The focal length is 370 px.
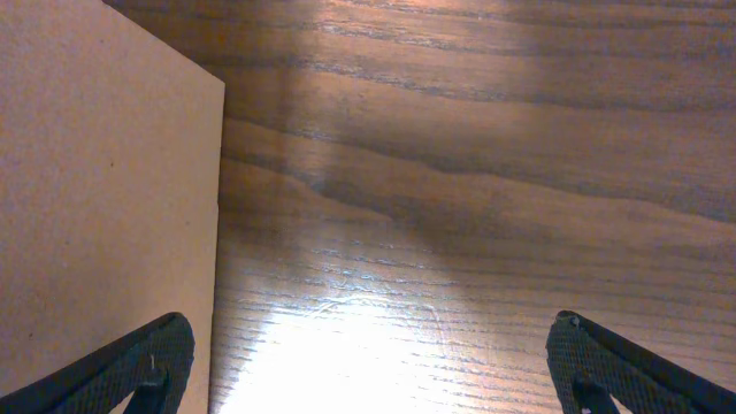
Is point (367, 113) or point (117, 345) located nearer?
point (117, 345)

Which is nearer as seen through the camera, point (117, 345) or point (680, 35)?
point (117, 345)

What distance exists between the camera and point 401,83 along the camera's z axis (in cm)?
15.6

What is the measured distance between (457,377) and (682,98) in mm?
143

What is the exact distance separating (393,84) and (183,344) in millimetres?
121

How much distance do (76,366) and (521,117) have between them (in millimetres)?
158

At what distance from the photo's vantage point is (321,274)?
0.526 ft

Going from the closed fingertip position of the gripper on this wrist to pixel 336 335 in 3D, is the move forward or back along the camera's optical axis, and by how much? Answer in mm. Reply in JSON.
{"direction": "forward", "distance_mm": 65}

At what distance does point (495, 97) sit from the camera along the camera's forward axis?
15.2 centimetres

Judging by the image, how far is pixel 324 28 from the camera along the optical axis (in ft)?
0.519

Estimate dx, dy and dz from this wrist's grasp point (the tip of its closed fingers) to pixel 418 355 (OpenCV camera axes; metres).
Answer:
(0.023, 0.028, 0.062)

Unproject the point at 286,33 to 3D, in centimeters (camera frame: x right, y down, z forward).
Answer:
(-3.3, -7.4, 16.0)

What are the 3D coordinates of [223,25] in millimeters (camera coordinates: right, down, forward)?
(-62, -79, 163)

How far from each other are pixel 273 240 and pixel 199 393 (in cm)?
7.0

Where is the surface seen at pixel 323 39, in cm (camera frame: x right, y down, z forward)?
(-1.7, -7.1, 15.8)

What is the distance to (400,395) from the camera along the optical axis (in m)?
0.157

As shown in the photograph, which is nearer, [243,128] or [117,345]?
[117,345]

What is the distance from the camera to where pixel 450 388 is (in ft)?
0.509

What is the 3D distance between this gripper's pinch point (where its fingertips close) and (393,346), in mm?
69

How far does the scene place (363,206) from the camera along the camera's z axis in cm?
15.8

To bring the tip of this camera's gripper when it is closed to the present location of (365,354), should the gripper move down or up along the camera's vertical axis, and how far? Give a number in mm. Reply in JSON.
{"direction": "down", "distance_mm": 29}

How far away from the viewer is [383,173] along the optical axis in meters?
0.157

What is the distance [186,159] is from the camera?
0.135 meters

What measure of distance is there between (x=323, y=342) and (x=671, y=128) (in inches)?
6.51

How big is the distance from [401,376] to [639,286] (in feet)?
0.337
